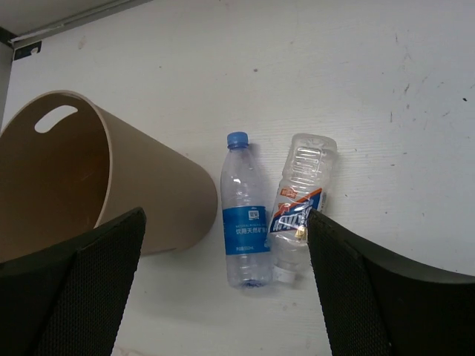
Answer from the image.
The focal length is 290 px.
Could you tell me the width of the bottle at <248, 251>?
0.059 metres

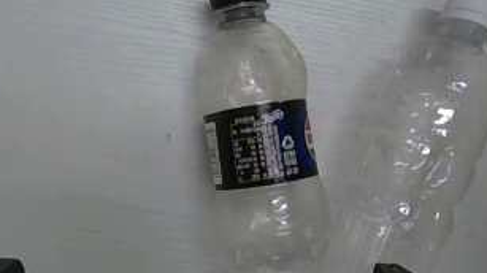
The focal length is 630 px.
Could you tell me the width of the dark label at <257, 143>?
0.053 metres

